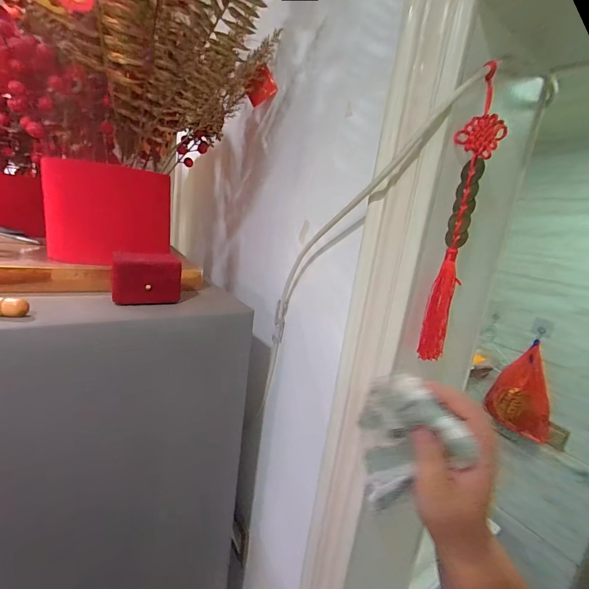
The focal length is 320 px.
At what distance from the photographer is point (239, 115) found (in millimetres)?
595

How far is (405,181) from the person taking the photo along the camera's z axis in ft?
0.983

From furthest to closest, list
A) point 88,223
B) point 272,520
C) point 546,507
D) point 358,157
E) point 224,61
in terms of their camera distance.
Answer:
point 546,507 → point 272,520 → point 88,223 → point 224,61 → point 358,157

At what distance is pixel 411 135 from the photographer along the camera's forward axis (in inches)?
11.45

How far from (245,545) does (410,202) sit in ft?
2.260

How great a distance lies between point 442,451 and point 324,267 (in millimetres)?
243

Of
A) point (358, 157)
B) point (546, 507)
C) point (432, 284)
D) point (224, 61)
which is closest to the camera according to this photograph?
point (432, 284)

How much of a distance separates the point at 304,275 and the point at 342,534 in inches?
12.67

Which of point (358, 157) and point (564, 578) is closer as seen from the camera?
point (358, 157)

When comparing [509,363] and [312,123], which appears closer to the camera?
[312,123]

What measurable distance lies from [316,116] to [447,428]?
0.386 meters

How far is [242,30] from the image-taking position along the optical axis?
14.88 inches

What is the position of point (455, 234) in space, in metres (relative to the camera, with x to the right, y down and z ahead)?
(0.151, -0.056, 0.302)

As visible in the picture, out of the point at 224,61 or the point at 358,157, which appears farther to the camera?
the point at 224,61

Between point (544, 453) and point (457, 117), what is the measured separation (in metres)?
1.332

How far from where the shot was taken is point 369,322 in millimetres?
339

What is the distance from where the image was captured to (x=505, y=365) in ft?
4.003

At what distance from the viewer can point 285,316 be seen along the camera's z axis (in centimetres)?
49.0

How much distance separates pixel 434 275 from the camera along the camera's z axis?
310 mm

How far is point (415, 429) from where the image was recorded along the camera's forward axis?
249 millimetres

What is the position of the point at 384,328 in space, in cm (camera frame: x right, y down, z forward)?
(9.2, 3.5, 32.8)

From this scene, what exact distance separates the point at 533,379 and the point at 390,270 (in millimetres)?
1101

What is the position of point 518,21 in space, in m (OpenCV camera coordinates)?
(0.231, -0.281, 0.334)
